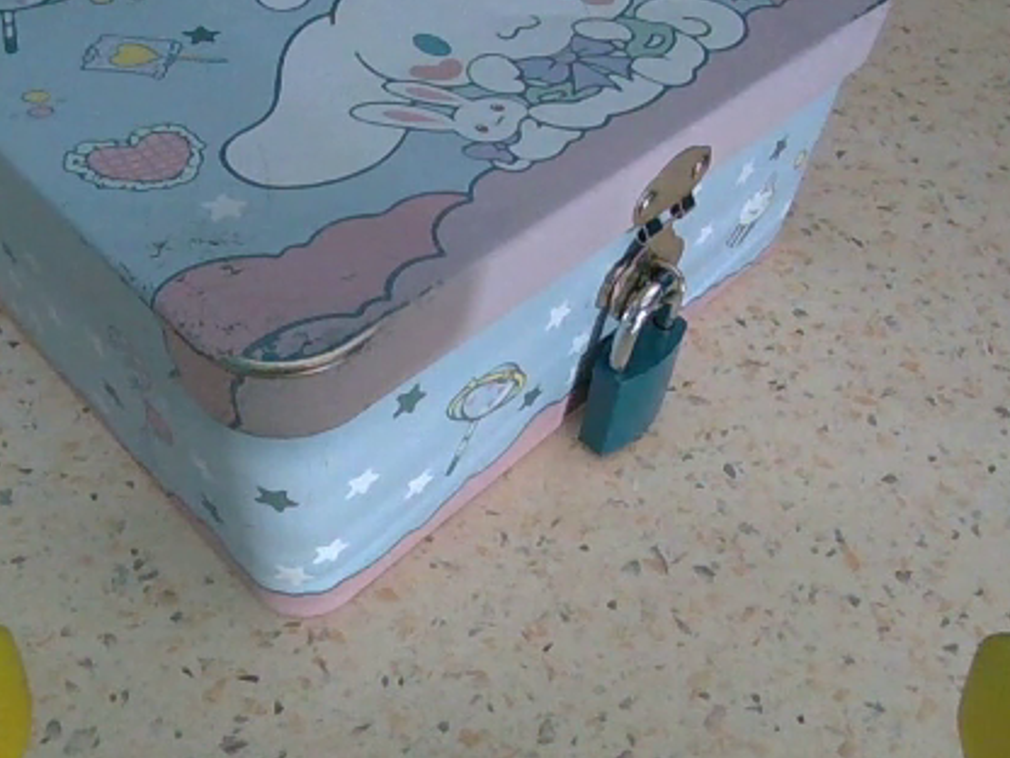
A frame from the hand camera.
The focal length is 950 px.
From the camera's point of view, which is nearer: the padlock or the silvery-lavender cartoon tin?

The silvery-lavender cartoon tin

